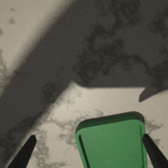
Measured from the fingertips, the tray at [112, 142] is 6.5 cm away.
